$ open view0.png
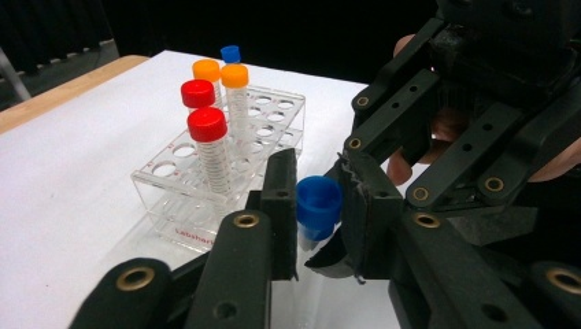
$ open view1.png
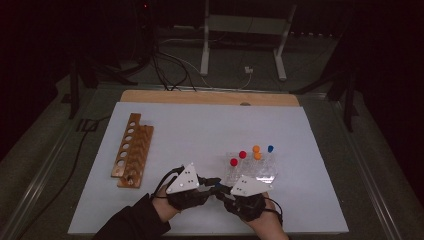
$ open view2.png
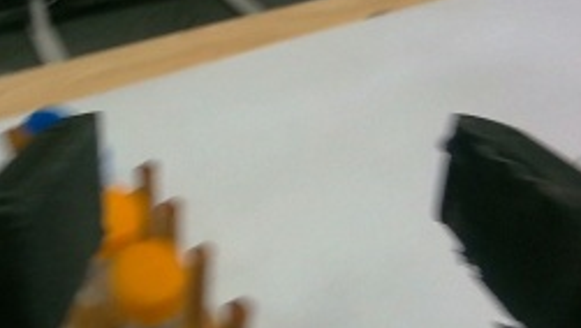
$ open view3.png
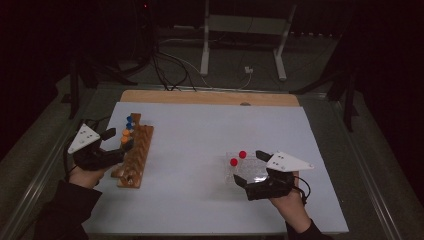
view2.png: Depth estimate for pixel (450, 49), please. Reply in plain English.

The estimated depth of pixel (450, 49) from the camera is 0.514 m.

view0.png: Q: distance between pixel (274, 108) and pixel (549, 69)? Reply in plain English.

Taking depth into account, pixel (274, 108) and pixel (549, 69) are 0.209 m apart.

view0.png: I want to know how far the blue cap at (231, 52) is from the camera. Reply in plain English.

The scene depth at the blue cap at (231, 52) is 0.265 m.

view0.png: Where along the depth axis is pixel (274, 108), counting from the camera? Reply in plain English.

The range from the camera to pixel (274, 108) is 0.281 m.

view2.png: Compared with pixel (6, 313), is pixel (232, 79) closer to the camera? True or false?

False

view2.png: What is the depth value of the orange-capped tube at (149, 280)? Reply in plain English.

The distance between the lens and the orange-capped tube at (149, 280) is 0.135 m.

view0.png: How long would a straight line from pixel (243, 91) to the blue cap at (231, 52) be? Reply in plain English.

Taking depth into account, pixel (243, 91) and the blue cap at (231, 52) are 0.056 m apart.

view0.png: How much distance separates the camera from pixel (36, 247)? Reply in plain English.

The distance between the lens and pixel (36, 247) is 0.243 m.

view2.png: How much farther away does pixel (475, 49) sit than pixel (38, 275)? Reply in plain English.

Relative to the camera, pixel (475, 49) is deeper than pixel (38, 275) by 0.451 m.

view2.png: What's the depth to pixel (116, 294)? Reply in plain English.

In camera coordinates, pixel (116, 294) has a depth of 0.135 m.

